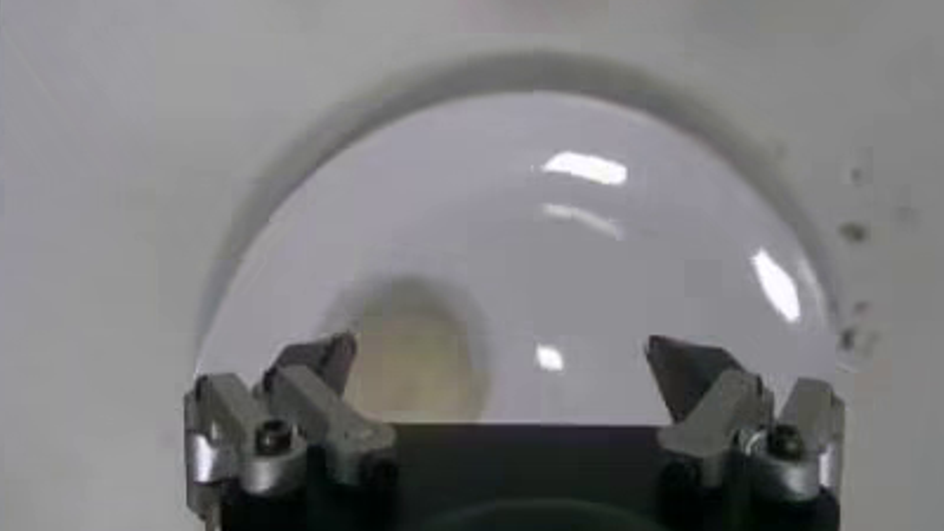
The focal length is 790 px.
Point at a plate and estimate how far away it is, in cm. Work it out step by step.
Location: (645, 241)
Endpoints: (243, 253), (807, 260)
Apparent size = √((807 − 243)² + (260 − 253)²) = 564 px
Real size ≈ 26.9 cm
Depth = focal length × real size ÷ apparent size = 790 × 26.9 ÷ 564 = 37.7 cm
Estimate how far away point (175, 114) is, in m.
0.376
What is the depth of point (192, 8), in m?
0.378
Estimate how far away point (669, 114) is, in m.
0.401
